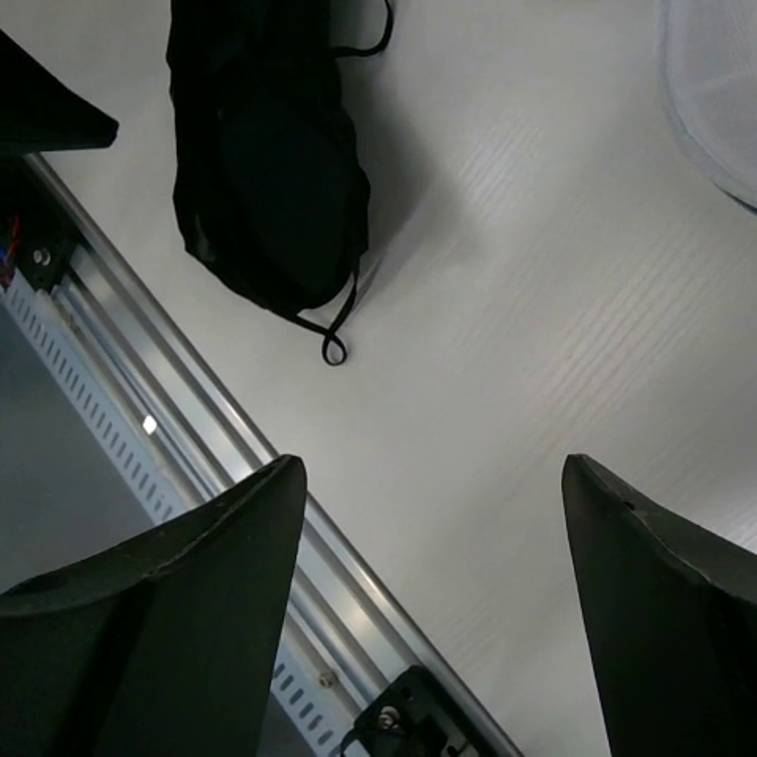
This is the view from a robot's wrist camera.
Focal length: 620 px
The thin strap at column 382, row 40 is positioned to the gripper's left.
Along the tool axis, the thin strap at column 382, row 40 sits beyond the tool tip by 28.1 cm.
